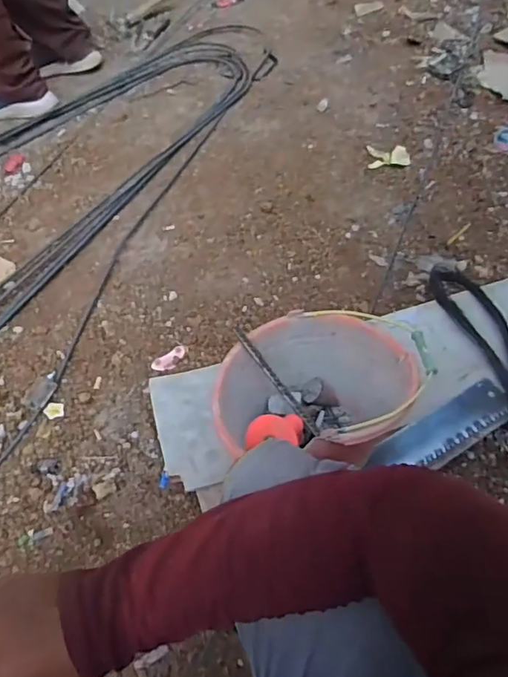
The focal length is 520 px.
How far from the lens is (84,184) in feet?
4.337

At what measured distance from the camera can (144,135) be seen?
1.399m

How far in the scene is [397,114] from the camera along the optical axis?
4.883ft

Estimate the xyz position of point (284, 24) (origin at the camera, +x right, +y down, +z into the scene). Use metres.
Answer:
(0.104, -1.053, 1.773)

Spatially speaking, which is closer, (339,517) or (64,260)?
(339,517)

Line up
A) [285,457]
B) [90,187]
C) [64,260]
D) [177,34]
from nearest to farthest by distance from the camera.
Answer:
[285,457]
[64,260]
[90,187]
[177,34]

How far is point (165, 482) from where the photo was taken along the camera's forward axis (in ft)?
3.007

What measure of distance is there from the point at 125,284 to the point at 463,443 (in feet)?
2.462

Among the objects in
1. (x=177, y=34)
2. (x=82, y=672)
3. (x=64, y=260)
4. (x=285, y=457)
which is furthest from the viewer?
(x=177, y=34)

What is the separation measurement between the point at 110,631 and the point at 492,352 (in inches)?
33.21

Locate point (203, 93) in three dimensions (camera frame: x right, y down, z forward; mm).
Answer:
(-142, -686, 1479)

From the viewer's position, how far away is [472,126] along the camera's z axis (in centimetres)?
150.1

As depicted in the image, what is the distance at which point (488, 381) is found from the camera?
94.4 centimetres

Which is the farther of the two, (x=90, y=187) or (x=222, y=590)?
(x=90, y=187)

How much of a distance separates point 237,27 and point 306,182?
0.795 meters

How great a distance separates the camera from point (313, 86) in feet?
5.008

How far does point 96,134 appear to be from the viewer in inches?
56.05

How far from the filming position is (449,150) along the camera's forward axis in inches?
55.92

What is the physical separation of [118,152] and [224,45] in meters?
0.559

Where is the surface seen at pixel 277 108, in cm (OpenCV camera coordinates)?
(6.5, -63.7, 146.2)

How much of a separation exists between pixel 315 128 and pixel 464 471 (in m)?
0.973

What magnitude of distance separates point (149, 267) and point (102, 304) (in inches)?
5.23
